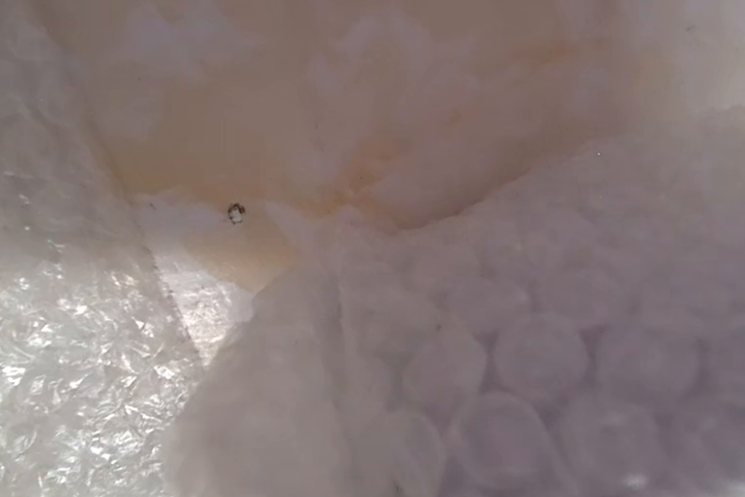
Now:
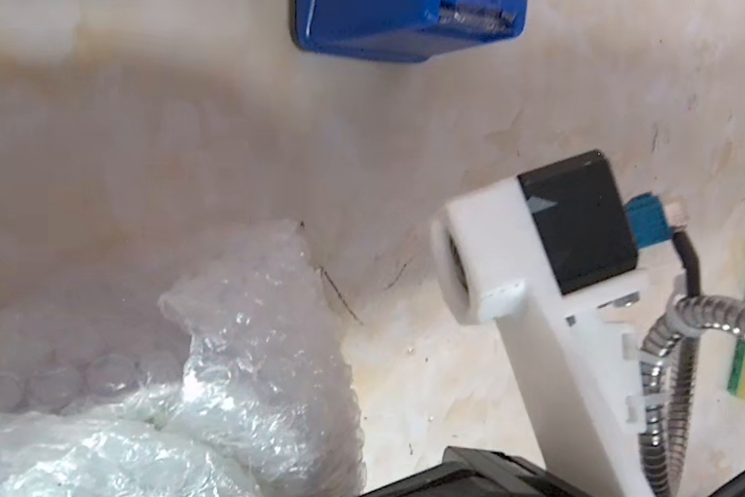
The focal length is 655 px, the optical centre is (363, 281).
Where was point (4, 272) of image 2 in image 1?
[402, 76]
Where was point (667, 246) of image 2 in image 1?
moved
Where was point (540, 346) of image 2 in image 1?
moved
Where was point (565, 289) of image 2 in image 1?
moved
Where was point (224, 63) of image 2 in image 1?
out of view
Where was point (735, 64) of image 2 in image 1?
out of view
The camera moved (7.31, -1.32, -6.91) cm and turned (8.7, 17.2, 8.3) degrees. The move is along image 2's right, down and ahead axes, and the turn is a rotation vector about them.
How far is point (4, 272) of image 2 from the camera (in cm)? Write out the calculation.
In image 1: (402, 76)
Lens distortion: small, but non-square pixels can throw off triangulation
Depth ≈ 19.7 cm
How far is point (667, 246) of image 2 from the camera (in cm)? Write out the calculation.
In image 1: it moved, so can't triangulate
Depth ≈ 18.0 cm
